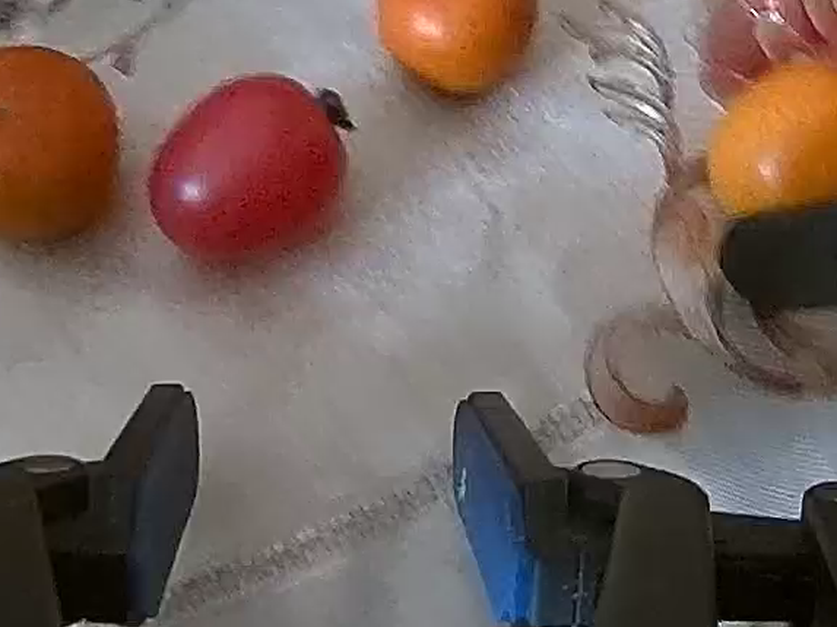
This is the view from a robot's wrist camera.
**How wide is the red tomato at (253, 165), so I know how far to open the claw?**
3.0cm

